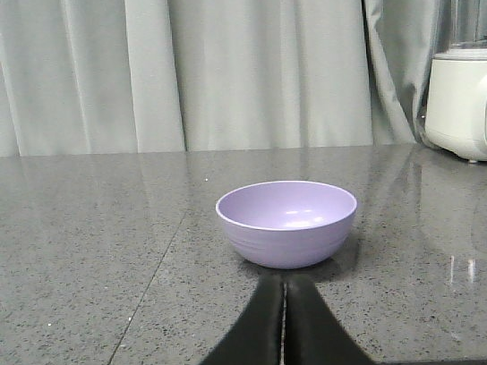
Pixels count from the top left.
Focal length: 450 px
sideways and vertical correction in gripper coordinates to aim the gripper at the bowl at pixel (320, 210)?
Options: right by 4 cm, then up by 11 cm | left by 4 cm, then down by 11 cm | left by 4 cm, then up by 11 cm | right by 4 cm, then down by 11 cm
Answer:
right by 4 cm, then down by 11 cm
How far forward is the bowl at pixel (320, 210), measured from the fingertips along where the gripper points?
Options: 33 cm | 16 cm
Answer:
33 cm
